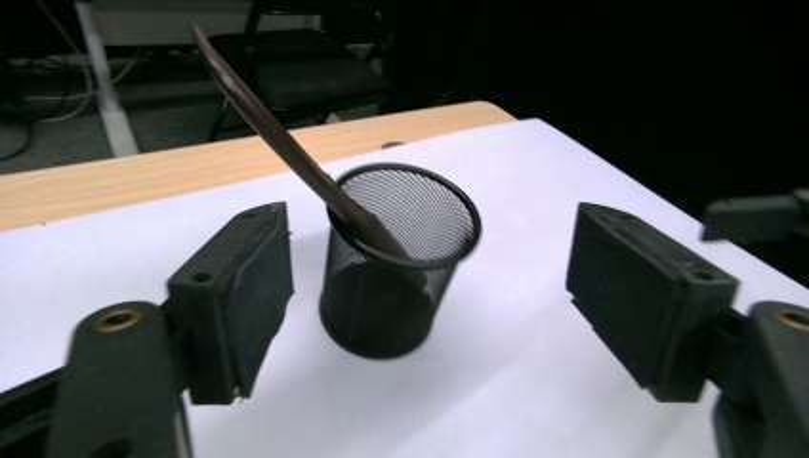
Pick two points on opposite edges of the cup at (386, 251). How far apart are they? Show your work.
Physical size ≈ 12.6 cm
Endpoints: (340, 345), (426, 172)
Apparent size = sqrt((426 - 340)^2 + (345 - 172)^2) = 193 px
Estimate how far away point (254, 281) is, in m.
0.083
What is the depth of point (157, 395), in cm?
5.2
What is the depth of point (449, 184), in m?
0.266
